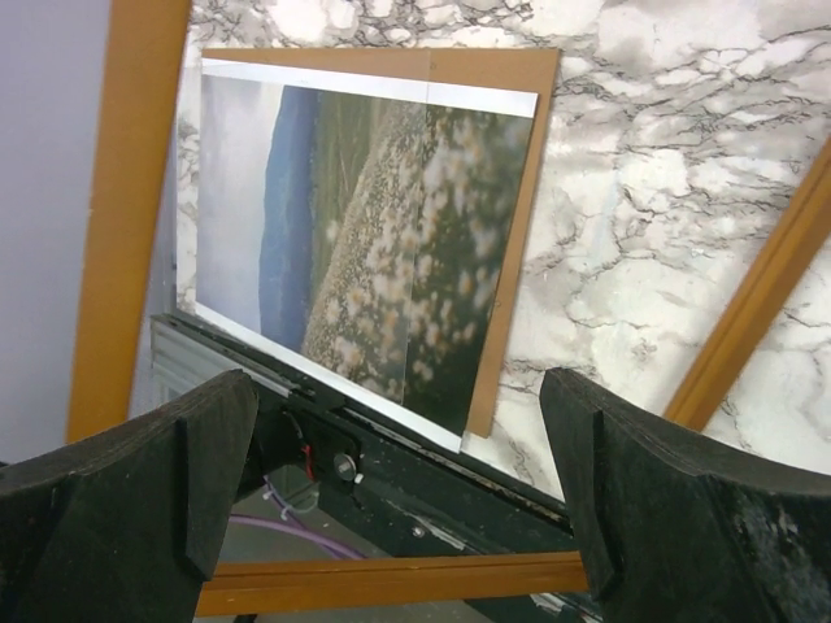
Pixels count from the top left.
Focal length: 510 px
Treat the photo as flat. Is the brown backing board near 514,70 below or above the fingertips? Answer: Above.
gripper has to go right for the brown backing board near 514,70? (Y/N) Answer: Y.
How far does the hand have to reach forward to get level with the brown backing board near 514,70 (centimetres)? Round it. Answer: 29
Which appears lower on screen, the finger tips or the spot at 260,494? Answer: The spot at 260,494.
